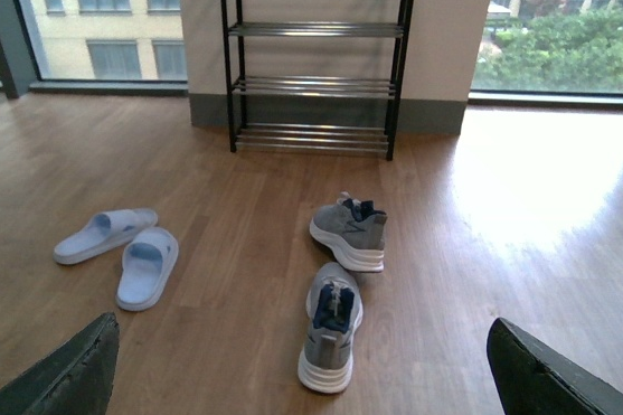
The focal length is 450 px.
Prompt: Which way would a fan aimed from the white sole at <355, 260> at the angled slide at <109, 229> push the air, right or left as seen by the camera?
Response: Left.

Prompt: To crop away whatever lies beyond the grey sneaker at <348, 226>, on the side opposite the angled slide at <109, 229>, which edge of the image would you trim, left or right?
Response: Right.

